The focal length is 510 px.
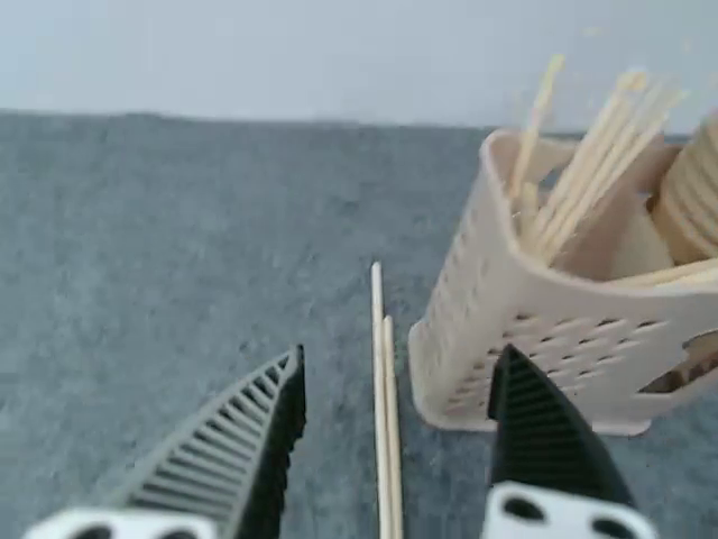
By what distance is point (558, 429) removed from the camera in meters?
0.089

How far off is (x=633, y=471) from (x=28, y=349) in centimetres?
32.8

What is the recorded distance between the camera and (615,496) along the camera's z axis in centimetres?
7.3

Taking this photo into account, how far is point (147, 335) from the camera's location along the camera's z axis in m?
0.291

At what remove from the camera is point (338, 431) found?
275 millimetres

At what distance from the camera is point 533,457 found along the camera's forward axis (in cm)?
8.3

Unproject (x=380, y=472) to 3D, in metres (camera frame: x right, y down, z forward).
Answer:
(0.015, 0.102, 0.256)

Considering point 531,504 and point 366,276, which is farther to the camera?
point 366,276

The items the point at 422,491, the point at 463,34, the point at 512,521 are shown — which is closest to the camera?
the point at 512,521

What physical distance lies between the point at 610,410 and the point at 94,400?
0.869 feet

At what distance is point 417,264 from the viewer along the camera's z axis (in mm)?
339

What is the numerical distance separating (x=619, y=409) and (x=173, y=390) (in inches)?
9.11

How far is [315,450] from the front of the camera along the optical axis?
0.882 feet

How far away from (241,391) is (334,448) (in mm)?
179

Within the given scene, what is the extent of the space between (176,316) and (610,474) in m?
0.263

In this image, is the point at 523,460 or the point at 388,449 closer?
the point at 523,460

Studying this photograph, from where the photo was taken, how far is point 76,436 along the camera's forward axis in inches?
10.12

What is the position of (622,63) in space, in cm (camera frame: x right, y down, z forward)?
(22.3, -16.7, 41.9)

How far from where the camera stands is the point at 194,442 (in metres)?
0.090

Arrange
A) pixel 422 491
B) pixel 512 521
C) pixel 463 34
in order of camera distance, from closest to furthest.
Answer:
pixel 512 521 < pixel 422 491 < pixel 463 34

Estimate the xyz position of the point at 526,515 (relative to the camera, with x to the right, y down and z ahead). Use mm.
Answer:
(24, 34, 71)

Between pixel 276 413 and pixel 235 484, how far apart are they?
0.065ft

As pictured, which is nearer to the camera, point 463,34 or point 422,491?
point 422,491
